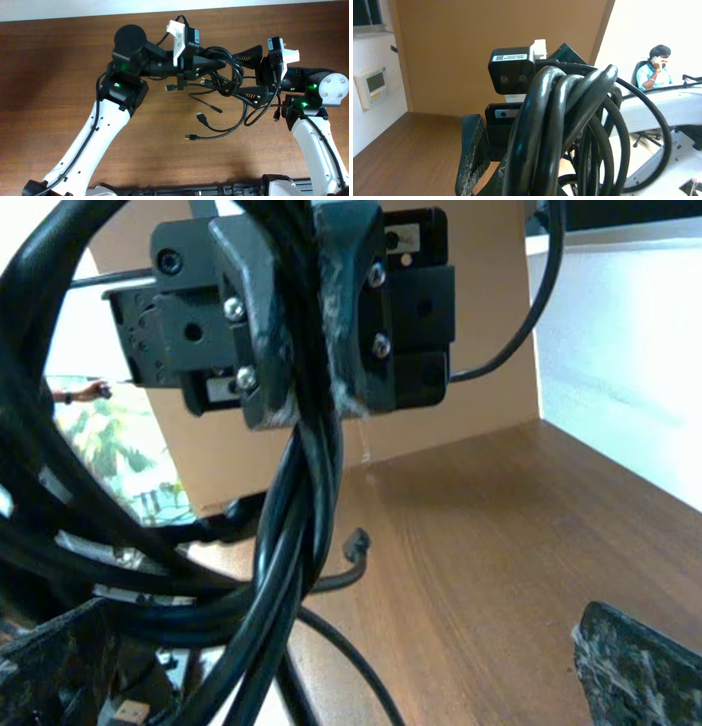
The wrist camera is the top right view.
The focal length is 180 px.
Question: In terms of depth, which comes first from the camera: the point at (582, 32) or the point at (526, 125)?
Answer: The point at (526, 125).

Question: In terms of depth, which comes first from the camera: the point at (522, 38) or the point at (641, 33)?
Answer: The point at (522, 38).

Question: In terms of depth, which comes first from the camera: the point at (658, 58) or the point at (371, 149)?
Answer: The point at (371, 149).

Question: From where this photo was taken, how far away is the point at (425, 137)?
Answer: 28.5 in.

